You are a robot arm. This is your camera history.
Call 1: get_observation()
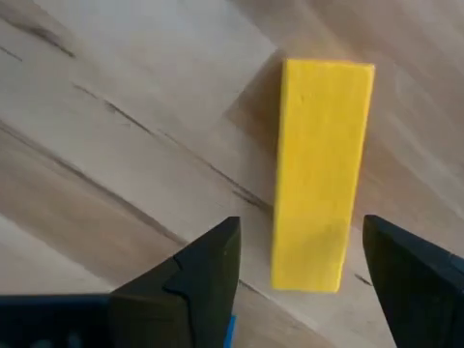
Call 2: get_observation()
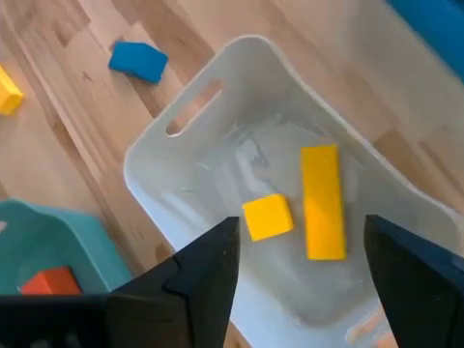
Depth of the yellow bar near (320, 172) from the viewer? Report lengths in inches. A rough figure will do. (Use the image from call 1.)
That's 4 inches.

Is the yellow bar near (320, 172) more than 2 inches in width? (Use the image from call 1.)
no

